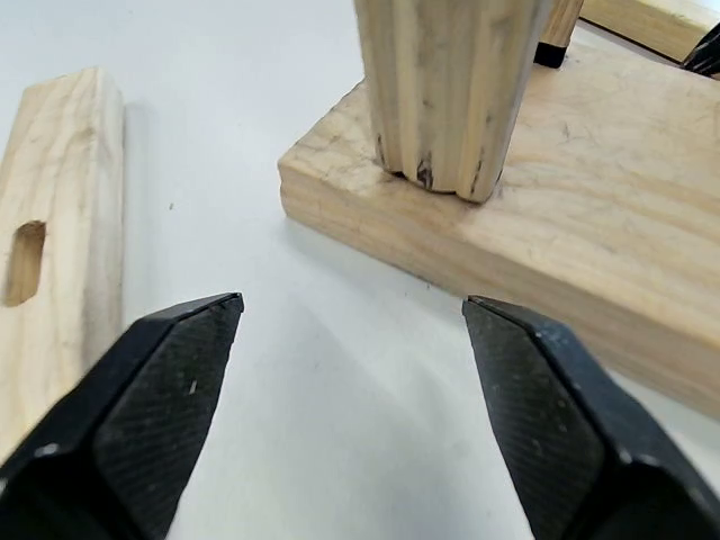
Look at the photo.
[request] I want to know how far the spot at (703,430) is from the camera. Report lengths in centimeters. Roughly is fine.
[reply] The camera is 10 cm from the spot at (703,430).
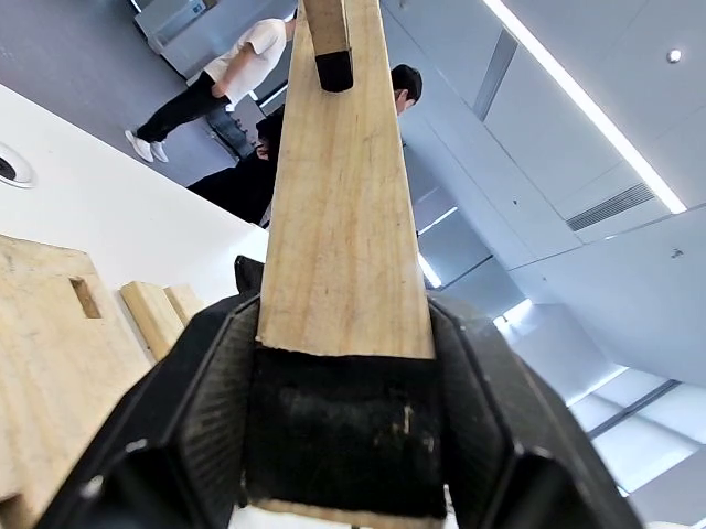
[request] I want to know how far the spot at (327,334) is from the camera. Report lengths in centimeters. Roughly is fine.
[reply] The camera is 8 cm from the spot at (327,334).
